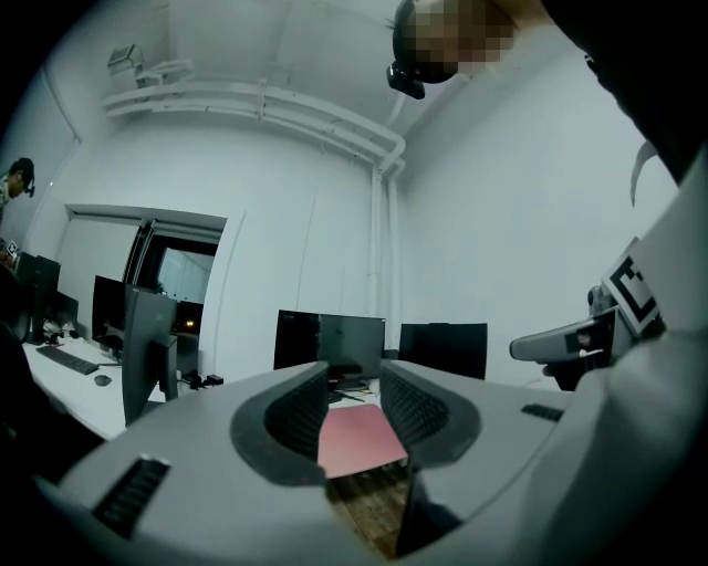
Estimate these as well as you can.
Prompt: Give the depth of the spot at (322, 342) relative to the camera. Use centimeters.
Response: Depth: 82.7 centimeters.

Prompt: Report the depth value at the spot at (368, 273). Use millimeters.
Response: It's roughly 1264 millimeters from the lens.

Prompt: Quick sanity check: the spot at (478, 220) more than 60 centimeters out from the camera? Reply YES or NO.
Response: YES

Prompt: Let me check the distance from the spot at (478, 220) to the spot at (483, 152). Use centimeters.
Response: Around 66.1 centimeters, point to point.

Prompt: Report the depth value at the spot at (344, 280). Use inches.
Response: The camera is 47.1 inches from the spot at (344, 280).

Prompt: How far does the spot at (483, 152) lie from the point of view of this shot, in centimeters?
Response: I'd say 95.6 centimeters.

